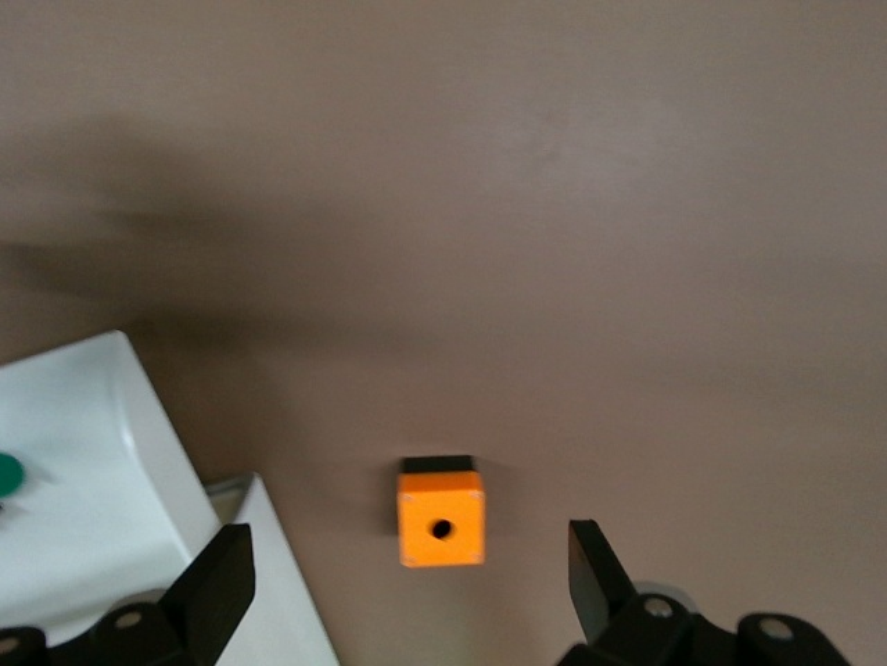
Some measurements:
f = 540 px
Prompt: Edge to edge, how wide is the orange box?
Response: Something like 0.08 m.

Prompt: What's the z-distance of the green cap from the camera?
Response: Depth: 0.41 m.

